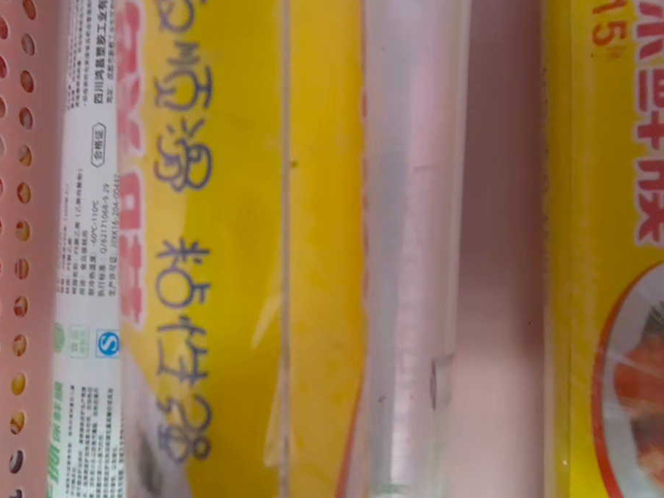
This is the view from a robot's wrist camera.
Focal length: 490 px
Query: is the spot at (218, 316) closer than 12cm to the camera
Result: yes
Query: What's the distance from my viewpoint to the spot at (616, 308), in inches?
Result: 6in
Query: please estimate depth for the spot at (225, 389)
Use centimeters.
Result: 7cm
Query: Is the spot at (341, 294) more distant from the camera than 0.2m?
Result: no
